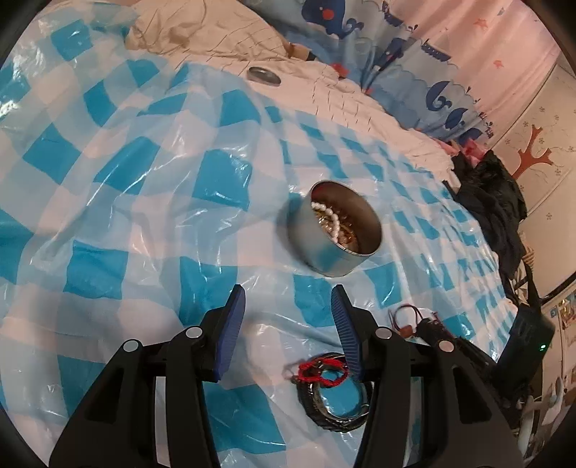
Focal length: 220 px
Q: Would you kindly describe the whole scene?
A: A black gripper reaches over a surface covered with a blue and white checked sheet. Some dark rings or bands and something red lie near its fingers, with a round metal container further back. Beige fabric, a patterned blue cloth and a dark bundle can be seen in the background.
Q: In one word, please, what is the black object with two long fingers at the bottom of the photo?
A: Gripper
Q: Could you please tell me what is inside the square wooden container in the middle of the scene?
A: The container is actually a round, silver-coloured metal one, and it has a string of whitish beads inside.
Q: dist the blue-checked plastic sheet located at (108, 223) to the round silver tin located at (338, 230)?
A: Approx. 24 cm
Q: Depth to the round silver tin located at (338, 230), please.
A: Approx. 25 cm
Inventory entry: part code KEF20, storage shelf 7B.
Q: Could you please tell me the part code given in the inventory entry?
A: The part code is KEF20.
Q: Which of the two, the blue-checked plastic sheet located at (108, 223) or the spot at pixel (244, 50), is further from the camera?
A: The spot at pixel (244, 50)
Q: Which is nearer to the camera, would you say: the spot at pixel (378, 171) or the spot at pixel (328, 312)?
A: The spot at pixel (328, 312)
